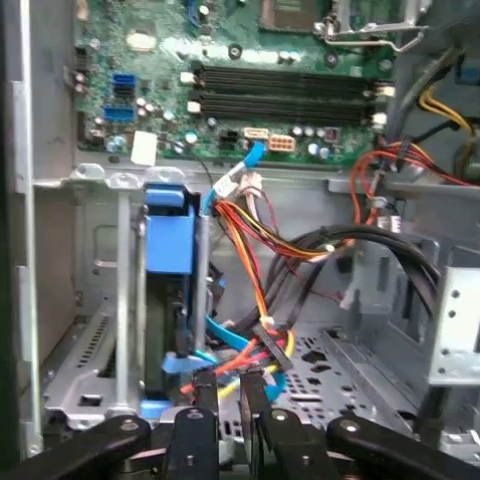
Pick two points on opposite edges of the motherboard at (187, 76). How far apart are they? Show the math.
Physical size ≈ 24.1 cm
Opposite edges: (74, 71), (388, 87)
Apparent size = √((388 - 74)² + (87 - 71)²) = 314 px
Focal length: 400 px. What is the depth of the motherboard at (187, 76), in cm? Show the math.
Depth = focal length · physical size / apparent size = 400 · 24.1 / 314 = 30.7 cm
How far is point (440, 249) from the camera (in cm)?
25.0
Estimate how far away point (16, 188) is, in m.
0.170
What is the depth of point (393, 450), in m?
0.096
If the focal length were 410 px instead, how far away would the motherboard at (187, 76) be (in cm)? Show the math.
Depth = focal length · physical size / apparent size = 410 · 24.1 / 314 = 31.5 cm
